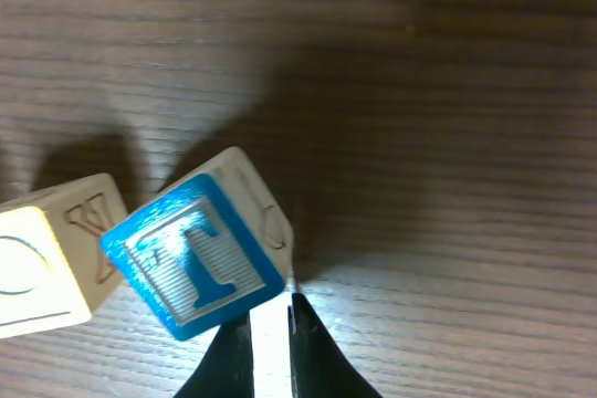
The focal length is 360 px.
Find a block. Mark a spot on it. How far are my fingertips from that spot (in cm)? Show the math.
Where the fingertips would meet: pixel (260, 329), depth ~ 9.5 cm
Block: pixel (199, 249), depth ~ 7.2 cm
Ahead = object depth - fingertip depth = 7.2 - 9.5 = -2.3 cm
Right of the fingertips ~ -1.2 cm
Down from the fingertips ~ -2.4 cm
Straight-line distance = sqrt(ahead**2 + right**2 + down**2) = sqrt((-2.3)**2 + (-1.2)**2 + (-2.4)**2) = 3.5 cm
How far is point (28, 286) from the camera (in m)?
0.082
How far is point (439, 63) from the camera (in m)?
0.086
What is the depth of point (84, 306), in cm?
8.1
